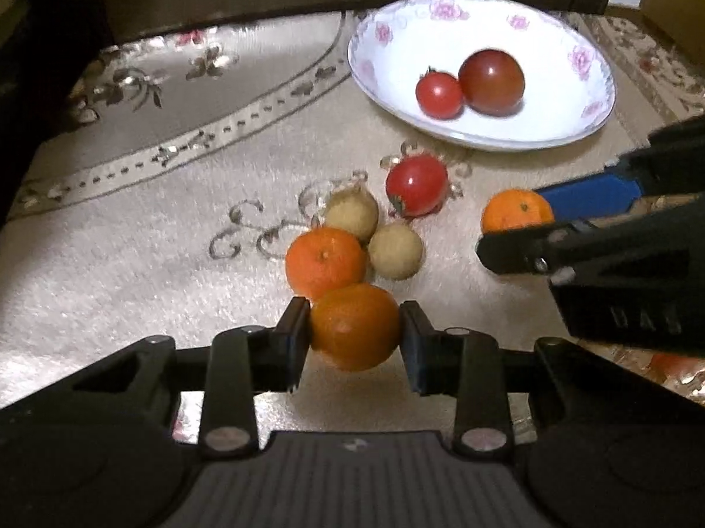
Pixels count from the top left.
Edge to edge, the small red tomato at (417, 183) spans 32 mm.
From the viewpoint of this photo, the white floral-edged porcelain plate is 306 mm away.
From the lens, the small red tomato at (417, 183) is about 209 mm away.
